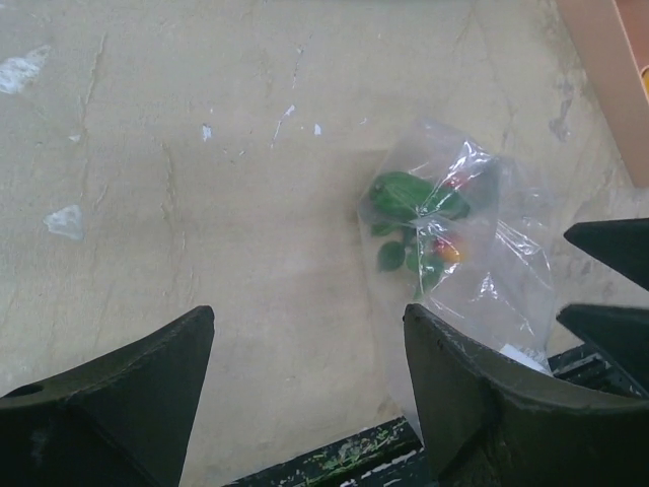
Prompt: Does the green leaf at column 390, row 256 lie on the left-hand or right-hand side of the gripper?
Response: right

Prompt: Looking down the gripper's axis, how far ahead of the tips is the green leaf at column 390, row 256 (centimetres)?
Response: 12

